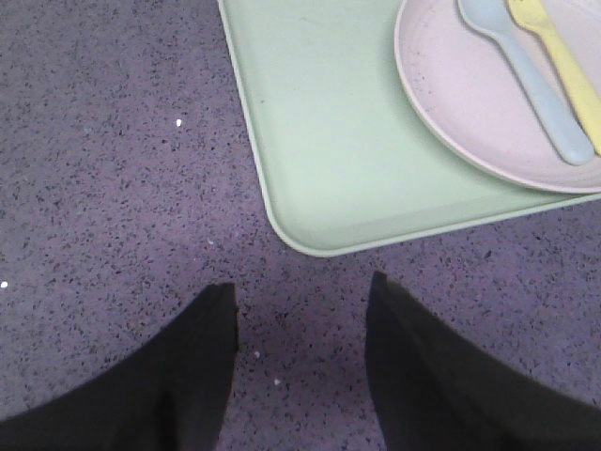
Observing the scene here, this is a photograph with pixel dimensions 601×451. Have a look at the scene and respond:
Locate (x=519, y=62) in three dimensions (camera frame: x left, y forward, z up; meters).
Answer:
(-0.152, 0.322, 0.099)

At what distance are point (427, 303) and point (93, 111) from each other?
24.2 centimetres

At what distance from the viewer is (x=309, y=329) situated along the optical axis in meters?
0.257

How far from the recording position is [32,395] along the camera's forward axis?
0.775 ft

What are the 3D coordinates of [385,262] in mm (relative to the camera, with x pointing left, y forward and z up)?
(-50, 274, -35)

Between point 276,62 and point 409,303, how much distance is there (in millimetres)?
258

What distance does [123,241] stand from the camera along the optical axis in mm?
270

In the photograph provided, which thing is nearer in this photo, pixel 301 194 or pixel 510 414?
pixel 510 414

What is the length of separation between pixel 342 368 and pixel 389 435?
15.7 centimetres

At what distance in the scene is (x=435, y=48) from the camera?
33.1 centimetres

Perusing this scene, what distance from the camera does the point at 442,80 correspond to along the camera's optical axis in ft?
1.056

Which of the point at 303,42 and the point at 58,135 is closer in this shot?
the point at 58,135

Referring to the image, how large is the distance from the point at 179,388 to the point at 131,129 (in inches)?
9.93

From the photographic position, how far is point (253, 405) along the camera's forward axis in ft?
0.790

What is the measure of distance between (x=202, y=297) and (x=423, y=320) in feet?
0.162

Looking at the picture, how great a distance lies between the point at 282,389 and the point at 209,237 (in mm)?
95

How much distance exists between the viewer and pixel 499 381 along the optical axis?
72 millimetres

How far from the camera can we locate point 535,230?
0.945ft

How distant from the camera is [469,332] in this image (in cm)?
26.2

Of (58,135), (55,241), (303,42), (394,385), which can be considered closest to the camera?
(394,385)

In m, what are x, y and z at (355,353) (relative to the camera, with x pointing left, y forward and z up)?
(-0.030, 0.253, -0.082)

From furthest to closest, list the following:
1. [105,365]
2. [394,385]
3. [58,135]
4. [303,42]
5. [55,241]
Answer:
[303,42] > [58,135] > [55,241] > [105,365] > [394,385]
